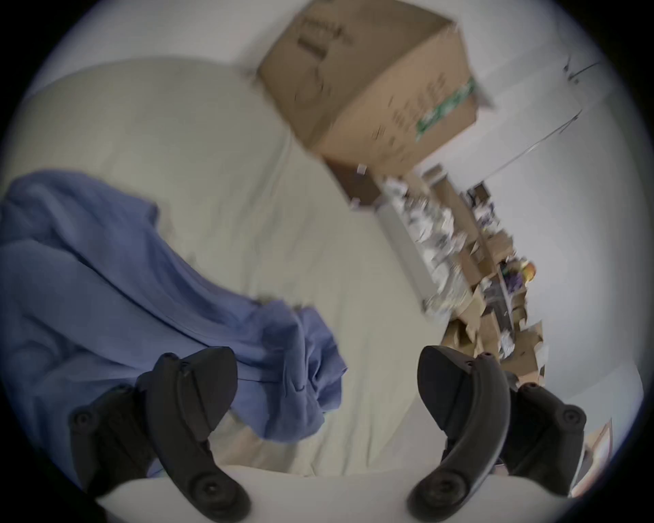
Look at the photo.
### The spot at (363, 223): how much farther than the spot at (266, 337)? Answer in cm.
30.1 cm

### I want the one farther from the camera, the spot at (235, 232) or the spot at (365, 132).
the spot at (365, 132)

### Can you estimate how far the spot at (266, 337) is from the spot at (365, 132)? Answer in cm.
52.9 cm

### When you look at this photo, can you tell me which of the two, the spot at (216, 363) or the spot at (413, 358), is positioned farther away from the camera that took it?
the spot at (413, 358)

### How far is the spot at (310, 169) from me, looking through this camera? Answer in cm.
44.3 cm

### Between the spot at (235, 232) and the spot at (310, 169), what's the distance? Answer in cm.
29.1 cm

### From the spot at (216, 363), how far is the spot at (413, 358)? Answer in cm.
44.9 cm

